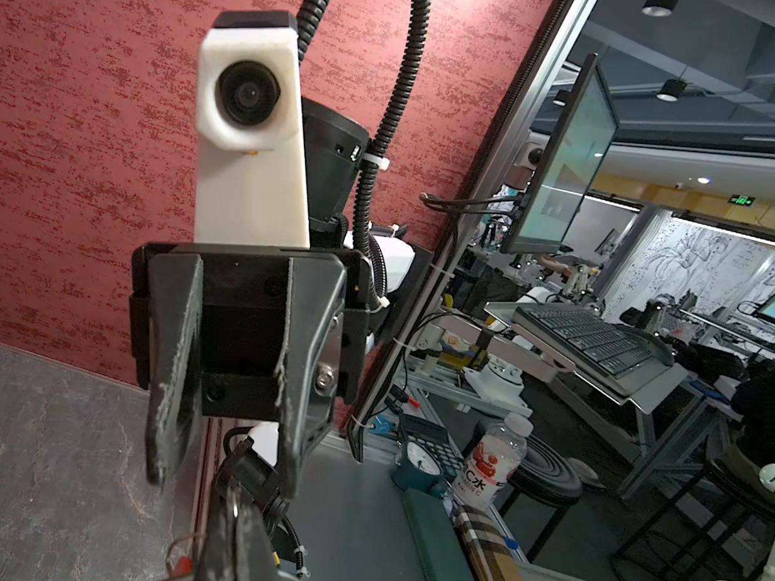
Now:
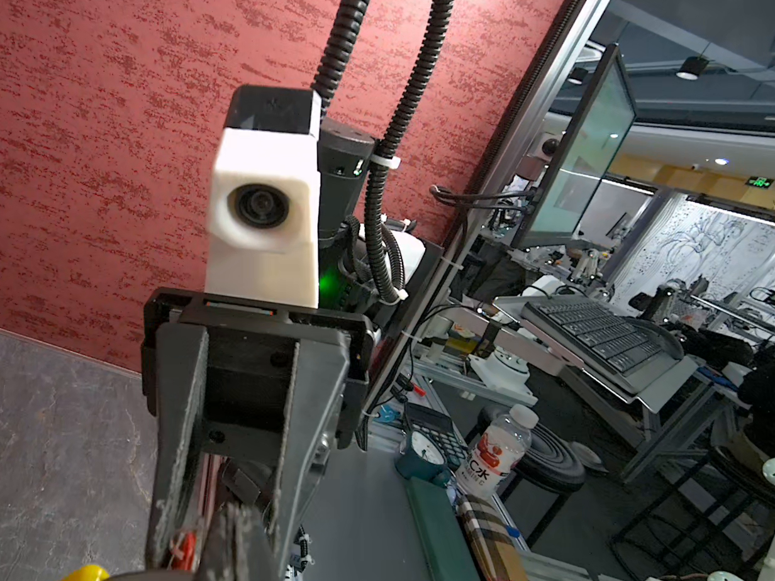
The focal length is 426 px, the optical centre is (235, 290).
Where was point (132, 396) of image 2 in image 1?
[124, 407]
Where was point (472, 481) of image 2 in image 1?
[469, 491]
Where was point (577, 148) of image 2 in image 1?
[561, 155]
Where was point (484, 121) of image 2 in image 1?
[471, 131]
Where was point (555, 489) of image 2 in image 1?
[552, 503]
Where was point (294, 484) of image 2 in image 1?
moved
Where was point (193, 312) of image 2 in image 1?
moved
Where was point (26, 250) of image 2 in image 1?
[18, 260]
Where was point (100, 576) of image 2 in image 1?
moved
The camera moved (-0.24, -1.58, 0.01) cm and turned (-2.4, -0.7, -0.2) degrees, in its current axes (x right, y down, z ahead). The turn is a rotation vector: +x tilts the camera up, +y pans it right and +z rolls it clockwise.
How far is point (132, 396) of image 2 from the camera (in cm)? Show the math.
In image 1: (124, 407)
Lens distortion: small, but non-square pixels can throw off triangulation
Depth ≈ 74.4 cm
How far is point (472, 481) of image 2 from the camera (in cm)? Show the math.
In image 1: (469, 491)
Lens distortion: small, but non-square pixels can throw off triangulation
Depth ≈ 76.7 cm
